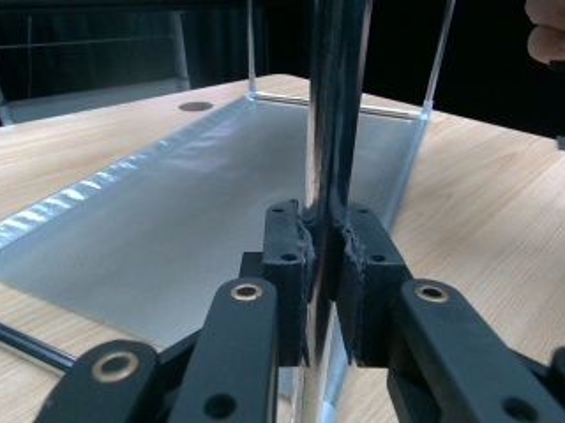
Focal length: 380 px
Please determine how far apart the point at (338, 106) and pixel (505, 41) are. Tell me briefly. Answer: Estimated: 42.3 inches.
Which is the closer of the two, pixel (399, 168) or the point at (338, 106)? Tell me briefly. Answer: The closer one is the point at (338, 106).
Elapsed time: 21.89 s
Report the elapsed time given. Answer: 21.89 s
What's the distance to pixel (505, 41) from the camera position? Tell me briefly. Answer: 36.5 inches, roughly.
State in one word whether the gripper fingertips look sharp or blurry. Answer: Sharp
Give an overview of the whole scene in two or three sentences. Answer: A black gripper reaches in from the bottom of the view and grips a shiny vertical metal rod. Behind it, a grey sheet with silvery edges lies over a light wood-grain tabletop, with thin metal rods rising at its far corners. The background is dark, and part of a person's hand shows at the upper right.
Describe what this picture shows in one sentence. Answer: A black two-fingered gripper holds a shiny metal rod upright over a wooden table, with a grey sheet in a metal-rod frame behind it.
